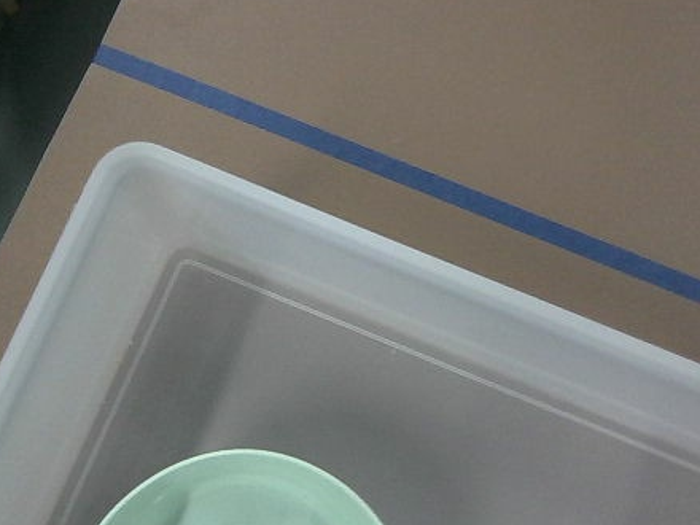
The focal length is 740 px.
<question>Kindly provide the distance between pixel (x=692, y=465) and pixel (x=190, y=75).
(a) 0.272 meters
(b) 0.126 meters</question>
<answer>(a) 0.272 meters</answer>
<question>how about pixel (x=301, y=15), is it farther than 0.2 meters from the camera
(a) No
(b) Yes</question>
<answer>(b) Yes</answer>
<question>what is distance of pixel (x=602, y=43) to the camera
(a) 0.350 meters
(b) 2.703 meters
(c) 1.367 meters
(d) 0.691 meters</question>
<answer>(a) 0.350 meters</answer>
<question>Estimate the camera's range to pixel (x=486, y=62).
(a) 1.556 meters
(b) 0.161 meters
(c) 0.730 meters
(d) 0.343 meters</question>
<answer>(d) 0.343 meters</answer>
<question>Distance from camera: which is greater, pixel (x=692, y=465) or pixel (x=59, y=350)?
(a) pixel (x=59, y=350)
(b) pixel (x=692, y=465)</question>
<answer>(b) pixel (x=692, y=465)</answer>
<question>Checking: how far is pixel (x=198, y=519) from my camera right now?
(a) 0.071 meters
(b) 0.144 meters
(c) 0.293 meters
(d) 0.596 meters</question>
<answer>(c) 0.293 meters</answer>
